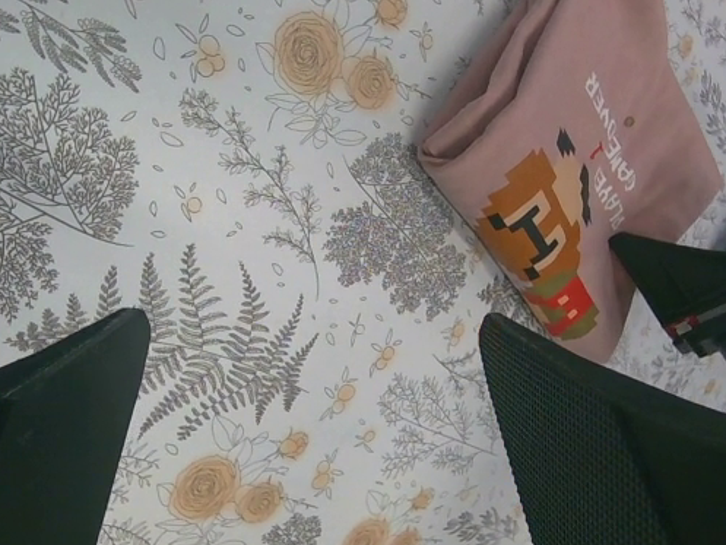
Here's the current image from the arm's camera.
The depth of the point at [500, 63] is 32 cm.
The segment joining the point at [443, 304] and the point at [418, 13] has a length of 18 cm.
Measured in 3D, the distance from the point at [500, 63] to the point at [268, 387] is 22 cm.
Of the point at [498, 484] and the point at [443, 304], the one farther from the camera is the point at [498, 484].
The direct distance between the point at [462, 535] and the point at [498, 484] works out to 5 cm.
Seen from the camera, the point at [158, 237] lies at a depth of 26 cm.
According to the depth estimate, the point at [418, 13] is 31 cm from the camera.
